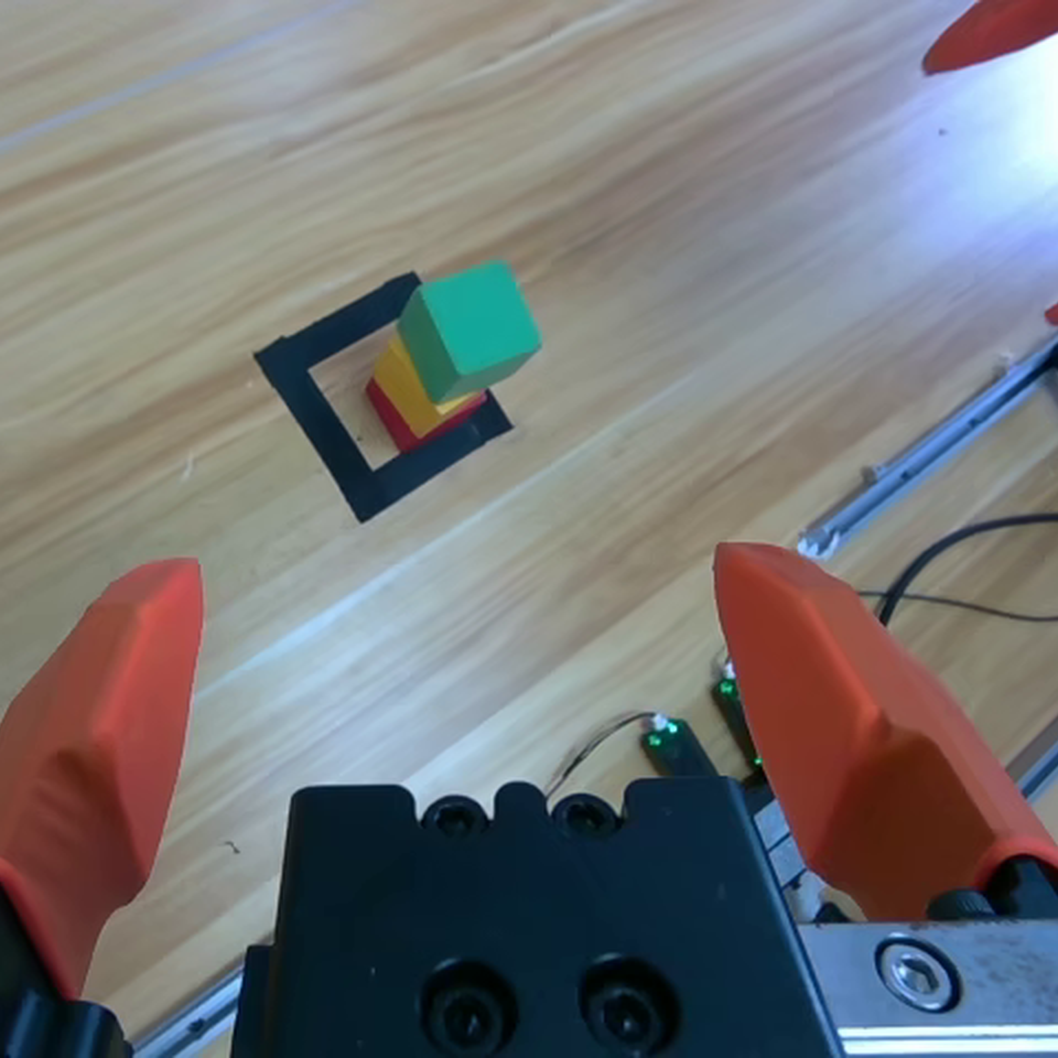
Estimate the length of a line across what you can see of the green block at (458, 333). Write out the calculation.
Actual size: about 5.4 cm
Edges: (410, 356), (526, 303)
Size in pixels = sqrt((526 - 410)^2 + (356 - 303)^2) = 128 px
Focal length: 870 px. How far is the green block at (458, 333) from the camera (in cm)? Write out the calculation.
Distance = focal length * actual size / size in pixels = 870 * 5.4 / 128 = 36.7 cm
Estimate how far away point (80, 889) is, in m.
0.09
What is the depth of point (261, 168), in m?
0.46
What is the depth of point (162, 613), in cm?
11.4
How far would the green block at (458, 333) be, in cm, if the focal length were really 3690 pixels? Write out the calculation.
Distance = focal length * actual size / size in pixels = 3690 * 5.4 / 128 = 155.7 cm
